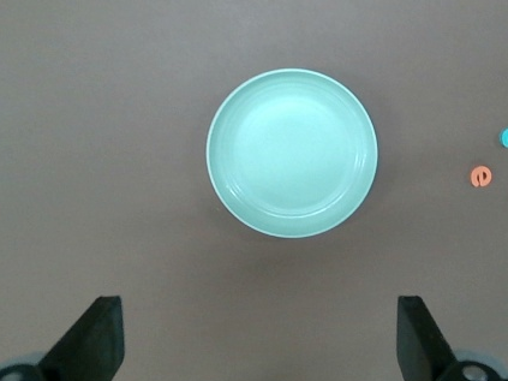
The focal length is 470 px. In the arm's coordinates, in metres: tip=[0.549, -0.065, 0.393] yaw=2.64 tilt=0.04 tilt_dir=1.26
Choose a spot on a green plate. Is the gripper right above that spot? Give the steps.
Green plate: pixel (293, 152)
Spot straight below the gripper: (280, 140)
Gap right in the picture ≈ 0.016 m
Gap up in the picture ≈ -0.014 m
Picture right, in the arm's axes = (cos(yaw), sin(yaw)) = (cos(2.64), sin(2.64)) = (-0.877, 0.481)
Picture up, in the arm's axes = (-sin(yaw), cos(yaw)) = (-0.481, -0.877)
Move = gap right · picture right + gap up · picture up = 0.016 · (-0.877, 0.481) + (-0.014) · (-0.481, -0.877) = (-0.007, 0.020) m
New position = tip + move = (0.549, -0.065) + (-0.007, 0.020) = (0.542, -0.045) m
Length of the move = √((-0.007)² + 0.020²) = 0.021 m
Lined up (within 0.02 m)? 0.021 ≥ 0.02, so no
